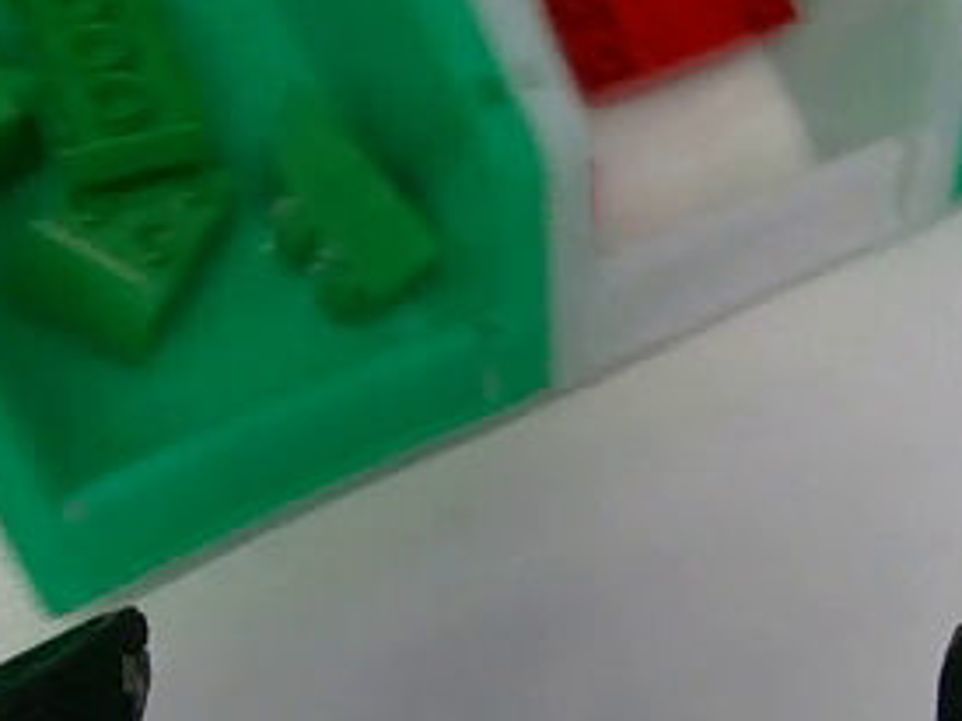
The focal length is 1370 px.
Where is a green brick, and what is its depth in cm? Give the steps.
Pixel: (117, 96)
Opposite edges: (39, 77), (174, 39)
Size in the image = sqrt((174 - 39)^2 + (77 - 39)^2) = 140 px
Actual size ≈ 3.0 cm
Distance = focal length * actual size / size in the image = 1370 * 3.0 / 140 = 29.4 cm
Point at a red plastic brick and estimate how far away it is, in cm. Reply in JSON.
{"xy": [676, 1], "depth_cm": 34.5}
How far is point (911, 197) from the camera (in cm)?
34.8
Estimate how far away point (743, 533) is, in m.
0.361
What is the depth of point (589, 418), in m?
0.350
